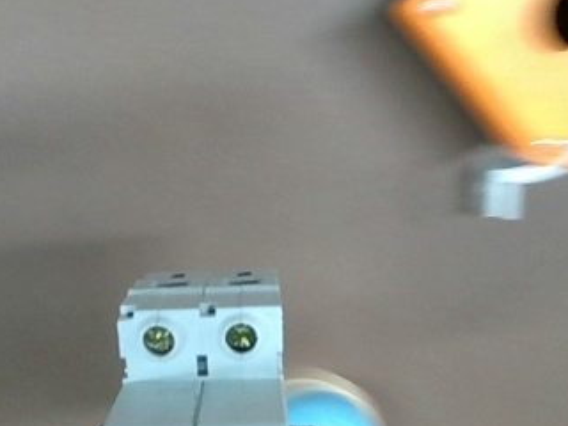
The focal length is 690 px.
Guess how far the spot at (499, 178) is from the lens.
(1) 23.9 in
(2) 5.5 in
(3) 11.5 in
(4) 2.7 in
3
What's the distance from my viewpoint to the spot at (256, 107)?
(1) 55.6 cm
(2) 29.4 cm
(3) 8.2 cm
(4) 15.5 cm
2
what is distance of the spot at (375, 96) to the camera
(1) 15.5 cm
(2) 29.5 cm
2
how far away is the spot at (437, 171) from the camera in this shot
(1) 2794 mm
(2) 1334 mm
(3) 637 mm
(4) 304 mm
4
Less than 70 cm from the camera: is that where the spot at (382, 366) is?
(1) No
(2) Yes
2
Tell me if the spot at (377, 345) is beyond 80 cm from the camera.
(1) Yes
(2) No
2
